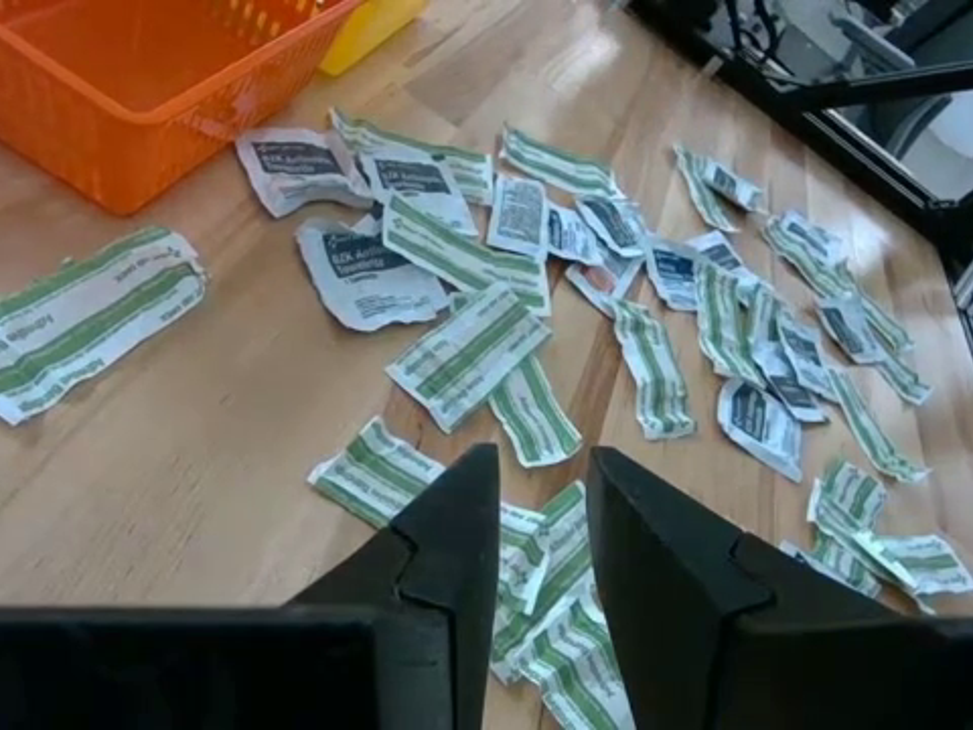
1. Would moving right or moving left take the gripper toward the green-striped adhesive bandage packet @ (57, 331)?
Left
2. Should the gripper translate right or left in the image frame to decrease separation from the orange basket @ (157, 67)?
Left
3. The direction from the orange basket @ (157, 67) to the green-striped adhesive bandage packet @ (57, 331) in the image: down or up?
Down
